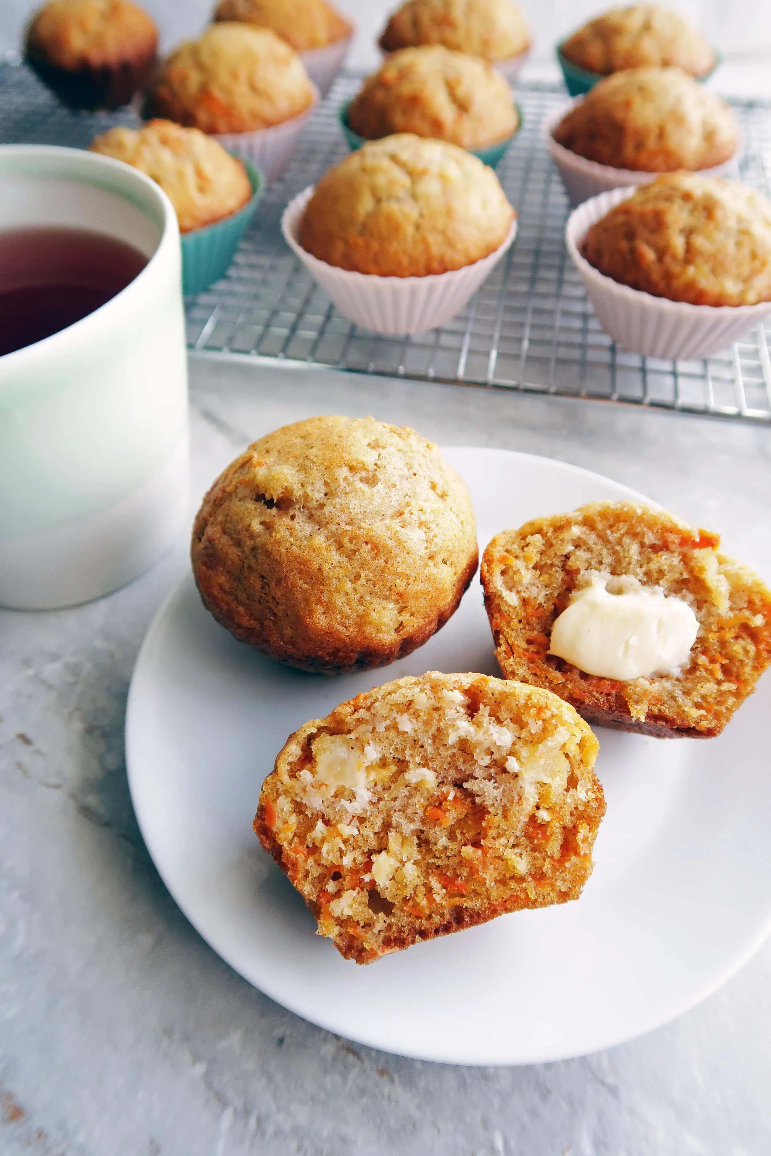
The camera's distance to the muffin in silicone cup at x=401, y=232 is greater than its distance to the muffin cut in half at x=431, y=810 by 114 mm.
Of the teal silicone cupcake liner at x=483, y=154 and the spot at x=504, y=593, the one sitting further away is the teal silicone cupcake liner at x=483, y=154.
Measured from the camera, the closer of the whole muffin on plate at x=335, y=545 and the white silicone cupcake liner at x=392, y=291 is the whole muffin on plate.
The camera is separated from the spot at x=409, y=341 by 385 mm.
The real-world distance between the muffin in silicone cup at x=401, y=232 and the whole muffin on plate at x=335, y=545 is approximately 141 mm.
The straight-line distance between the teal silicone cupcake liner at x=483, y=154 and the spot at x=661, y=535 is 212 mm.
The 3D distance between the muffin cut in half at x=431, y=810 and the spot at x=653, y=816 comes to 51 mm.
